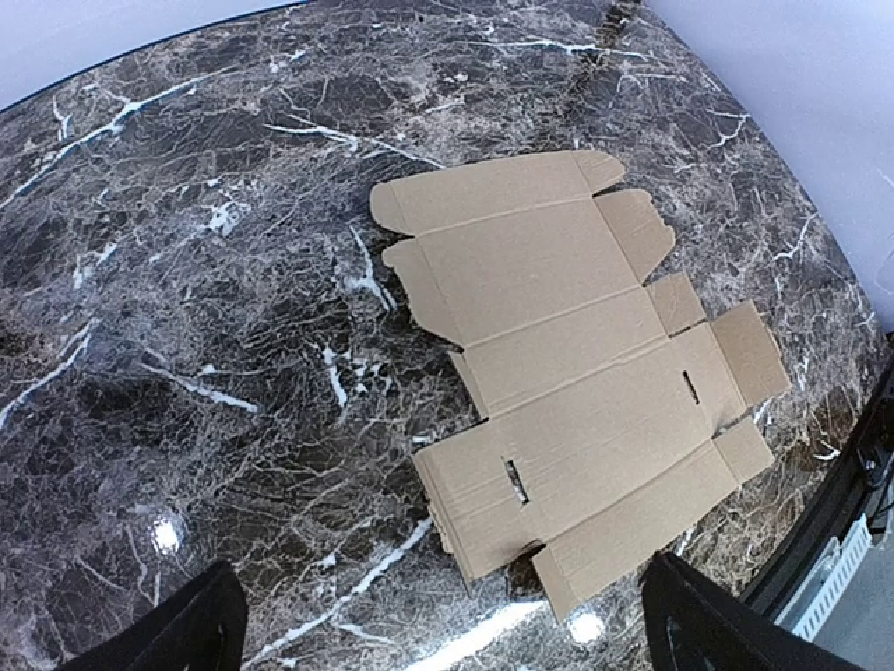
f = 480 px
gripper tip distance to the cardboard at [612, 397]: 275 mm
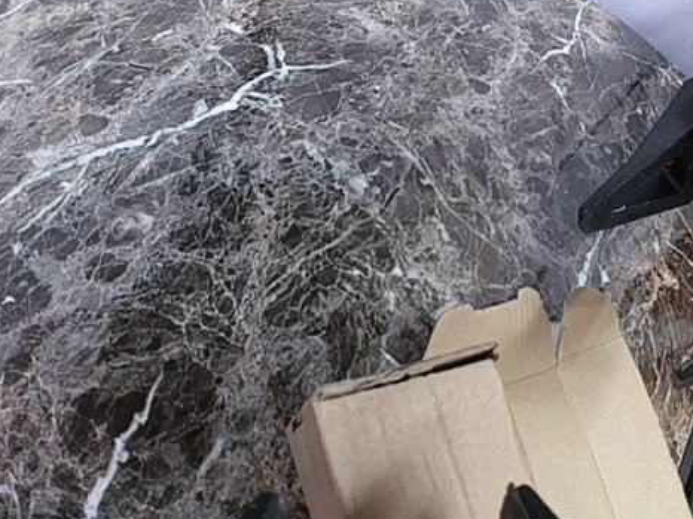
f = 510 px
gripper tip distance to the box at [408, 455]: 20 mm
